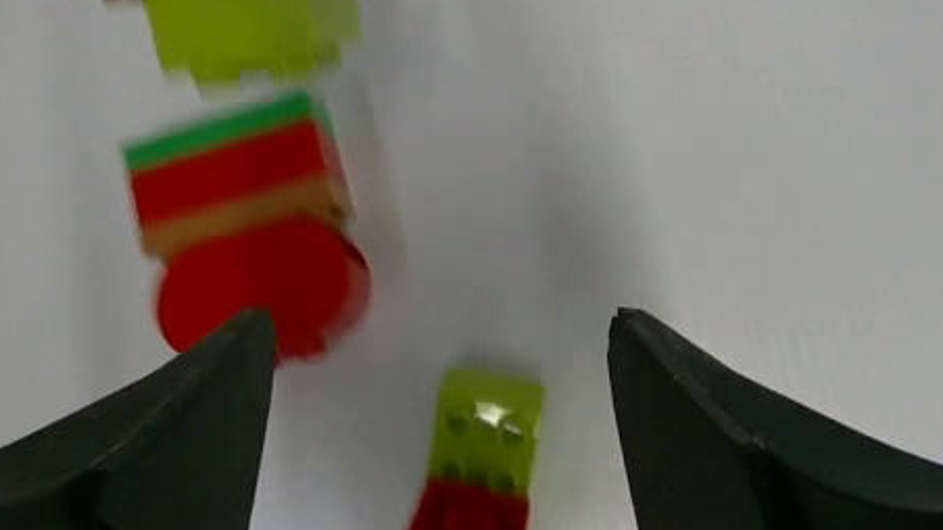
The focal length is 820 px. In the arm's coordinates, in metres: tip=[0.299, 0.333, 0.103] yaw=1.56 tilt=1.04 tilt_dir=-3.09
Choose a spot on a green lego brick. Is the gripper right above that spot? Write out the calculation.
Green lego brick: at (489, 412)
Going straight down, the gripper lands at: (487, 345)
Gap right in the picture ≈ 0.001 m
Gap up in the picture ≈ -0.020 m
Picture right, in the arm's axes = (cos(yaw), sin(yaw)) = (cos(1.56), sin(1.56)) = (0.011, 1.000)
Picture up, in the arm's axes = (-sin(yaw), cos(yaw)) = (-1.000, 0.011)
Move = gap right × picture right + gap up × picture up = 0.001 × (0.011, 1.000) + (-0.020) × (-1.000, 0.011) = (0.020, 0.001) m
Target = tip + move = (0.299, 0.333) + (0.020, 0.001) = (0.319, 0.334) m
Length of the move = √(0.020² + 0.001²) = 0.02002 m
Lined up (within 0.02 m)? 0.02002 ≥ 0.02, so no
